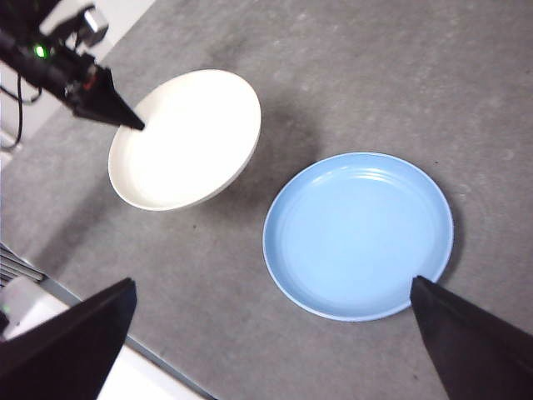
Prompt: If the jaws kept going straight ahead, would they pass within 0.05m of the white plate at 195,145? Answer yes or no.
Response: no

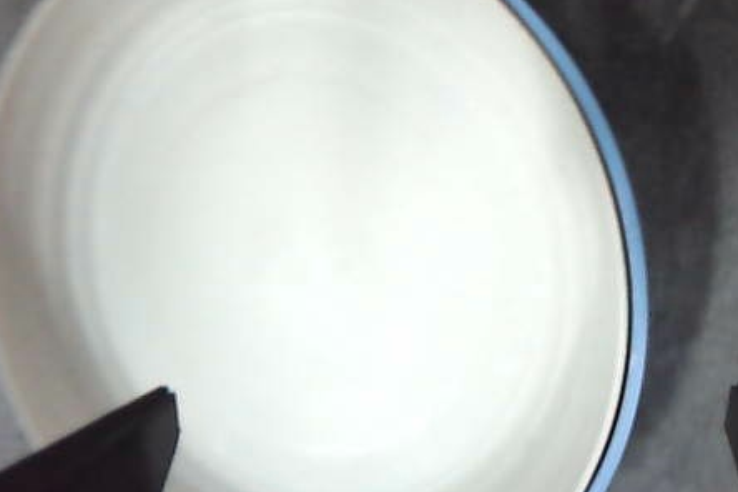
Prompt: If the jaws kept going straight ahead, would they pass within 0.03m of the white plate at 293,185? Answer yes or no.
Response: no

